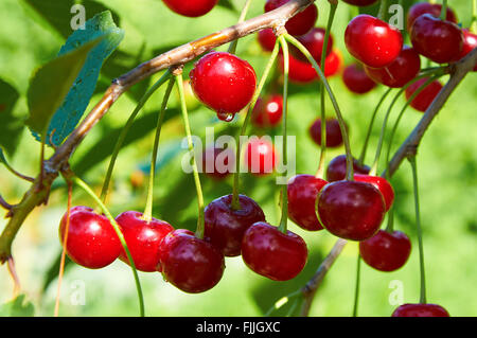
1. How wide is the dark red cherry seen at 351,209 where the fingers would close on it? Give it in metres.
Around 0.019 m across.
2. How much distance lies between the thin stalk seen at 193,156 and the dark red cherry seen at 351,209, point to point? Give it in metres.
That's roughly 0.048 m.
3. The green stem seen at 244,126 — how long is it? Give it in metres.
About 0.053 m, I think.
4. camera to the green stem seen at 244,126 distance pls
Give it in metres.
It's roughly 0.280 m from the lens.
5. How long is the cherry stem seen at 284,132 from one end to the other? Give it in metres.
It's about 0.058 m long.
6. Give an estimate of the overall length of the thin stalk seen at 193,156. Give it in metres.
Looks like 0.050 m.
